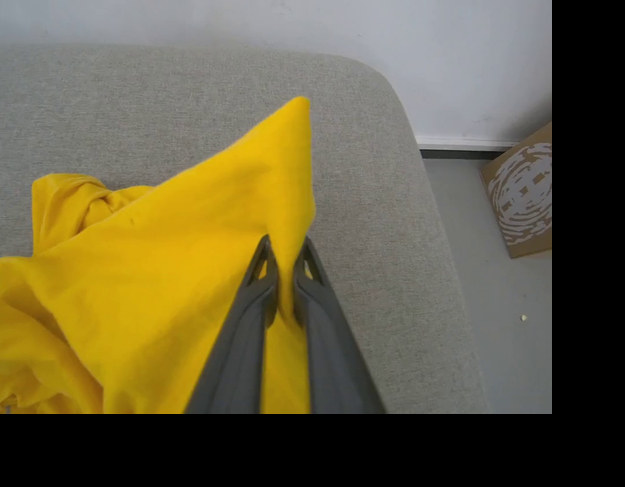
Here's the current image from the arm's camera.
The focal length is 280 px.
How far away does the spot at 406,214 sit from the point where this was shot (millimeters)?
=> ~260 millimeters
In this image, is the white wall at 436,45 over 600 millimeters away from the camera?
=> no
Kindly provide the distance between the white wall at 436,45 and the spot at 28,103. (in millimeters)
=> ~525 millimeters
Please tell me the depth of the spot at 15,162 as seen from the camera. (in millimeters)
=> ~218 millimeters
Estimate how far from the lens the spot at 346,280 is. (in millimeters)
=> ~221 millimeters
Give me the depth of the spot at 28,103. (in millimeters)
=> ~246 millimeters
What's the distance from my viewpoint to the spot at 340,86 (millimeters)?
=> ~315 millimeters
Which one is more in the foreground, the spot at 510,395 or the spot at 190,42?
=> the spot at 190,42
